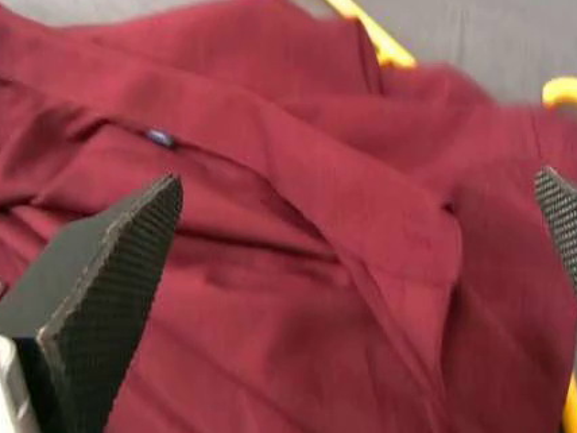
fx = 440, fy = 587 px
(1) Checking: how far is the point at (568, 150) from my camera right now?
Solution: Roughly 9.7 inches.
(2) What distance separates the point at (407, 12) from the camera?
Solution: 14.6 inches or so.
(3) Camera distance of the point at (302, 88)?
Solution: Looks like 11.6 inches.
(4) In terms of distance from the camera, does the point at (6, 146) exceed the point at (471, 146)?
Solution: Yes.
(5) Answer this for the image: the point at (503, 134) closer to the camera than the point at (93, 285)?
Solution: No.
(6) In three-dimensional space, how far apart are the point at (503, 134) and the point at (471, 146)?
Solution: About 0.9 inches apart.
